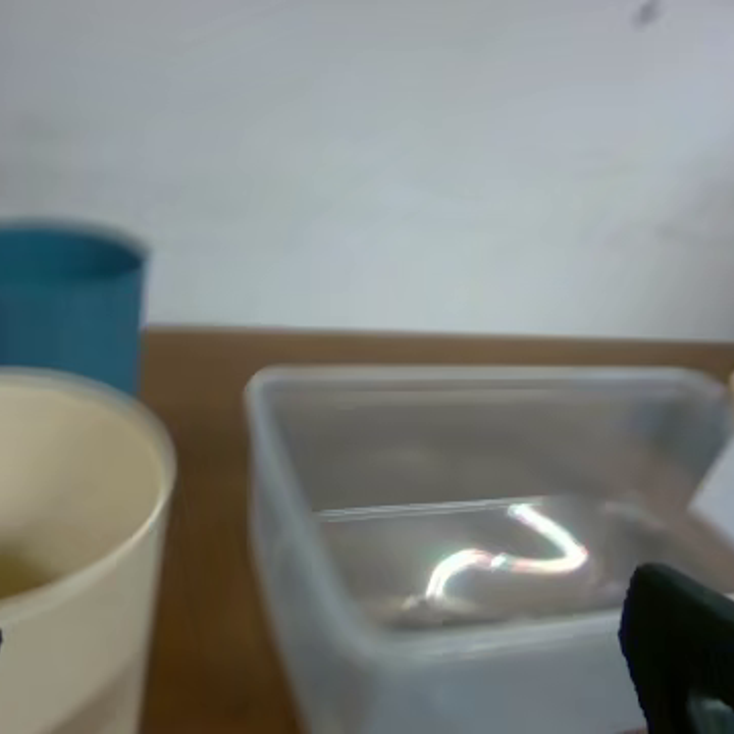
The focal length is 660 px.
Q1. 10 inches forward along the gripper axis — would that still leave it short of the blue cup at (x=64, y=319)? Reply YES or NO.
A1. NO

Q2. Sideways distance, fingertips to the container at (x=472, y=492)?
A2. right by 4.1 inches

Q3. sideways offset the blue cup at (x=64, y=319) vs gripper
A3. left by 3.8 inches

